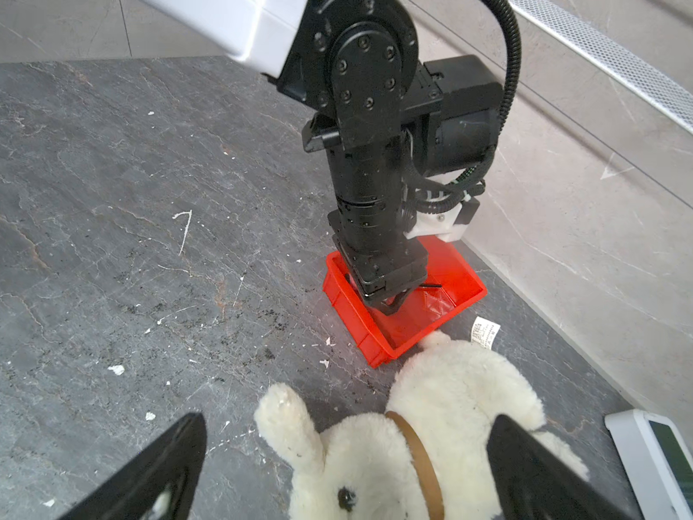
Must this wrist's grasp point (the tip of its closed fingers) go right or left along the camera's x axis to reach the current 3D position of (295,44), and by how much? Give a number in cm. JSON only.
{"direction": "left", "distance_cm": 2.3}

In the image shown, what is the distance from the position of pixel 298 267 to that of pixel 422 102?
26.6cm

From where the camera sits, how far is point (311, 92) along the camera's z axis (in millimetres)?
139

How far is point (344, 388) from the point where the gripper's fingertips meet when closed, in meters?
0.244

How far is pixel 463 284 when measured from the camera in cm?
41.4

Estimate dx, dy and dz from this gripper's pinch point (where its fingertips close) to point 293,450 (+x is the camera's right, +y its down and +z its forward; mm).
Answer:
(-39, 78, 116)

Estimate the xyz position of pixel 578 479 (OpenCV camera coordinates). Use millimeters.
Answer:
(54, 47, 67)

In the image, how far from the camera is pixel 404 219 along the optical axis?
23.3 cm

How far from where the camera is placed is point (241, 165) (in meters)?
0.458

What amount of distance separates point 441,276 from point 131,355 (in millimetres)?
387

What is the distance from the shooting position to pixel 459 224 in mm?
269

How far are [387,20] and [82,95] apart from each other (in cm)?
52.5

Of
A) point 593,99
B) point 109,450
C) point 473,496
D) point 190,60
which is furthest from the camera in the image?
point 190,60

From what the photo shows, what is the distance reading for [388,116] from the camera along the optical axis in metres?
0.154

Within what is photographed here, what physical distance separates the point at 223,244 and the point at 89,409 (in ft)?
0.634

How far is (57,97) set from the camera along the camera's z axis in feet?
1.380

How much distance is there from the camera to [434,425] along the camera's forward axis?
240mm

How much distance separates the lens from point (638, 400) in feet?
1.549

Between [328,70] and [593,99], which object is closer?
[328,70]

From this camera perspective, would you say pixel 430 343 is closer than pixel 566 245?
Yes

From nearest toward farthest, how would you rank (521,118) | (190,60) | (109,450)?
(109,450), (521,118), (190,60)

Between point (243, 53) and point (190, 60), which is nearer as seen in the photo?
point (243, 53)

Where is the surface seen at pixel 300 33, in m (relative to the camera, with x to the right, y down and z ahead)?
(-0.019, -0.090, 0.124)

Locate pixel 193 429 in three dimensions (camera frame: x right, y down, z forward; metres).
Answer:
(-0.044, 0.046, 0.086)

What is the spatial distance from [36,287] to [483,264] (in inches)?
23.25

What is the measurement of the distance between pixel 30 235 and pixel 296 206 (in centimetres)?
29.2

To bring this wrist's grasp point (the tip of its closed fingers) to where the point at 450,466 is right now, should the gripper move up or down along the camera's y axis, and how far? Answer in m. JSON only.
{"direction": "down", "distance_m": 0.100}
